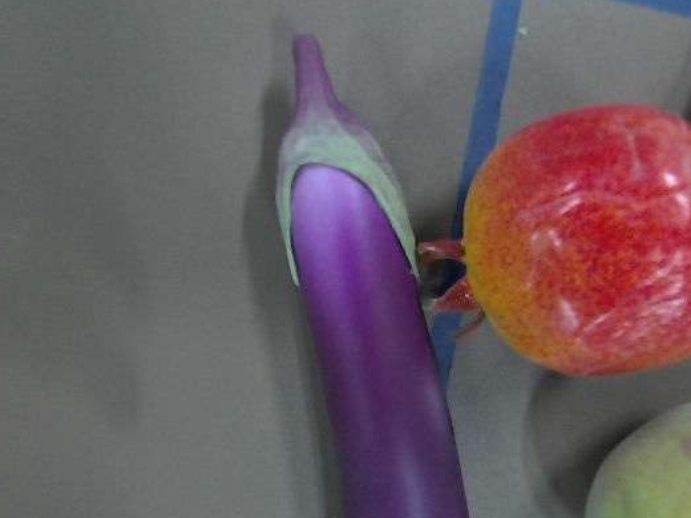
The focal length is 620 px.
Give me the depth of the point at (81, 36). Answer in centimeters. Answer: About 20.9 centimeters.
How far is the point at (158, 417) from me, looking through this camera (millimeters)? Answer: About 221 millimeters.
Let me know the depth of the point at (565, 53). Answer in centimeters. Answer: About 22.7 centimeters.
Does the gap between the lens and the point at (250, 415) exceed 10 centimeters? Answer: Yes.
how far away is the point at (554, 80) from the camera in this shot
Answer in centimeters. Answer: About 22.7 centimeters.
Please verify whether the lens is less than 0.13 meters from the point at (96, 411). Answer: No.
